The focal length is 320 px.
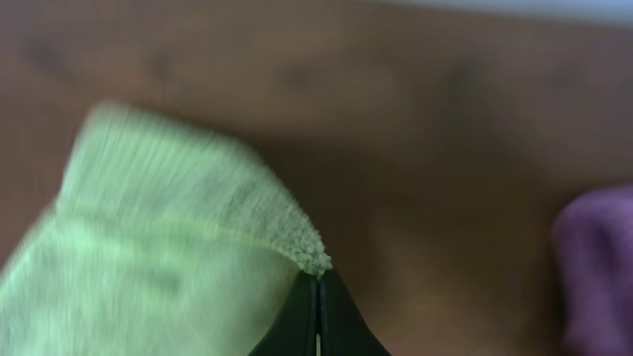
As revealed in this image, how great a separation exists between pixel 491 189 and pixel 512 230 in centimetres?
3.3

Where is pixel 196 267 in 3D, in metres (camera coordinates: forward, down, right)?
(0.209, 0.059, -0.077)

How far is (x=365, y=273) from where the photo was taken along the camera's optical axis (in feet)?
0.710

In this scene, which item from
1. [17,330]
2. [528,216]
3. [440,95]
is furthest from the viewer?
[440,95]

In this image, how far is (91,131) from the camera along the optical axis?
23.5 cm

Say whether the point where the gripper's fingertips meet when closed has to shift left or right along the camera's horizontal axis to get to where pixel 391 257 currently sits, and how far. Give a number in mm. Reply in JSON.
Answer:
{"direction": "right", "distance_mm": 54}

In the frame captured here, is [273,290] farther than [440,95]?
No

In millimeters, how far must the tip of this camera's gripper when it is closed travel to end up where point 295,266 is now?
120

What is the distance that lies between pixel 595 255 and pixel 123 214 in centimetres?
32.2

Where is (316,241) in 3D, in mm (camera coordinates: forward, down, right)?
(220, 45, 2)

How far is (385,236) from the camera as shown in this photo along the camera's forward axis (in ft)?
0.737

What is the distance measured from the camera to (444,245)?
22.5 centimetres

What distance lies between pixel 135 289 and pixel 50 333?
53 millimetres

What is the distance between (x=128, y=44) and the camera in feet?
0.851

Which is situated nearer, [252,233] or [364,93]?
[252,233]

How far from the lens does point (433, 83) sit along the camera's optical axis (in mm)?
264

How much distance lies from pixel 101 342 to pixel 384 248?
18.7 centimetres

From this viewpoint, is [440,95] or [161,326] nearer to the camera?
[161,326]

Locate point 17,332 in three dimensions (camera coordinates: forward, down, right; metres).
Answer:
(0.193, 0.094, -0.179)

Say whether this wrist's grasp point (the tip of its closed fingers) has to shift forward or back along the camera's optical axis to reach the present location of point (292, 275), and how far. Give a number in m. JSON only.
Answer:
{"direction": "forward", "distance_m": 0.115}

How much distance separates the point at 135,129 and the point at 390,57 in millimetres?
209

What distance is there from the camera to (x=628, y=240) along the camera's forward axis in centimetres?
20.3

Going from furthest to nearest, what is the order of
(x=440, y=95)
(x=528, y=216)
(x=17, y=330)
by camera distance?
1. (x=440, y=95)
2. (x=528, y=216)
3. (x=17, y=330)

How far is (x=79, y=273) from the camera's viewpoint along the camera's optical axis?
0.204 m

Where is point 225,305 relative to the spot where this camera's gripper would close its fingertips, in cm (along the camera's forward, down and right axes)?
(10.8, 4.7, -5.6)

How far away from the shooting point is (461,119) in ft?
0.839

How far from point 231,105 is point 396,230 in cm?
15.5
